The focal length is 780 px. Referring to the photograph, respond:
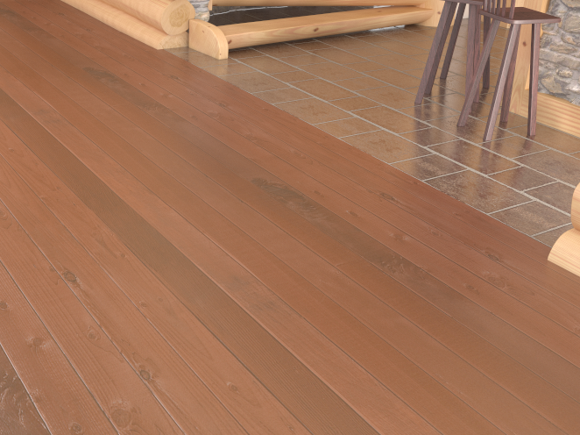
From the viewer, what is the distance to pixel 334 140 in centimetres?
534

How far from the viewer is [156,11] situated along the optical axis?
23.6 feet

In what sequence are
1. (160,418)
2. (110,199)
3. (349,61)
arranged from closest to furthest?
(160,418)
(110,199)
(349,61)

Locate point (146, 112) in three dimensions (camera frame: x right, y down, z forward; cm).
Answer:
(-105, -76, 561)

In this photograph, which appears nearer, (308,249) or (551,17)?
(308,249)

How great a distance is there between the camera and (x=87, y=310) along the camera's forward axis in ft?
10.8

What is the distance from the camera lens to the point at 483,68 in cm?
561

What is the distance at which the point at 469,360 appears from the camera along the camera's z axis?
10.4ft

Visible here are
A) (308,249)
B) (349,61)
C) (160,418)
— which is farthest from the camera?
(349,61)

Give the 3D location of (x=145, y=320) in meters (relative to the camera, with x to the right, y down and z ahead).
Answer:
(-0.61, 0.43, 3.25)

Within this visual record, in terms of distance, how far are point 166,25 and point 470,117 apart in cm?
296

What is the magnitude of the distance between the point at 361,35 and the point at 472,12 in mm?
2550

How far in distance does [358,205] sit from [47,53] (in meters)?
3.84

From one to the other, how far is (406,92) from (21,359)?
436 centimetres

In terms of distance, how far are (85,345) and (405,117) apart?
3541 millimetres

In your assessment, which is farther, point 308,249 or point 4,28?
point 4,28

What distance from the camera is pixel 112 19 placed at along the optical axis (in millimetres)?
7910

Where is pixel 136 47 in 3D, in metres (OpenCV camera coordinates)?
(-1.46, -1.61, 7.25)

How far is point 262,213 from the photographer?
4.24 meters

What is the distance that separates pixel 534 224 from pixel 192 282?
1988mm

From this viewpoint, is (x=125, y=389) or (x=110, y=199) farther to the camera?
(x=110, y=199)

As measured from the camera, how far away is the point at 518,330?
3.41 metres

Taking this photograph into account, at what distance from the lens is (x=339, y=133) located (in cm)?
548
